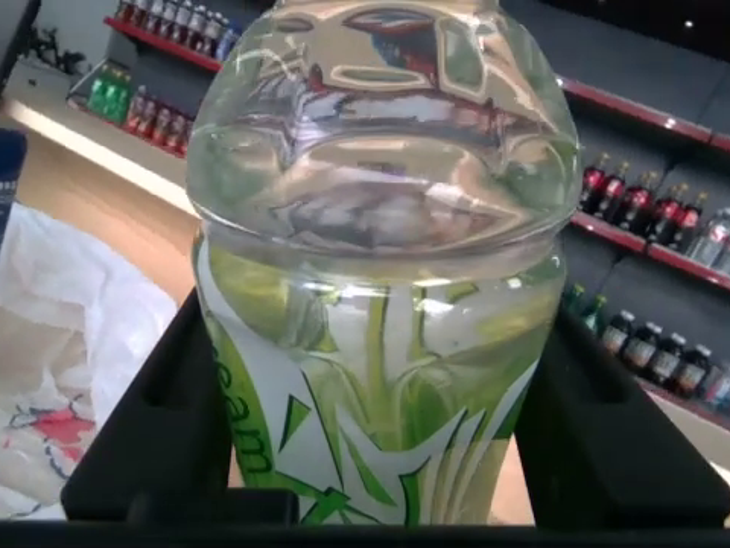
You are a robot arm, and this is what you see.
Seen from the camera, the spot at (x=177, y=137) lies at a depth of 1.90m.
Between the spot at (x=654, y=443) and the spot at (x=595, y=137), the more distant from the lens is the spot at (x=595, y=137).
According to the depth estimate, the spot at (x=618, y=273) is 1.80m from the camera.
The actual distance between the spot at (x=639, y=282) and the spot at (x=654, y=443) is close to 1.93m.
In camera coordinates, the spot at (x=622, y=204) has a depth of 1.67m.
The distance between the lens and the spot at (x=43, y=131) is 0.49m.
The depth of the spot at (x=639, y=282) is 1.78m.
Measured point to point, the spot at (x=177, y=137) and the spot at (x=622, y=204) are 1.62m apart.
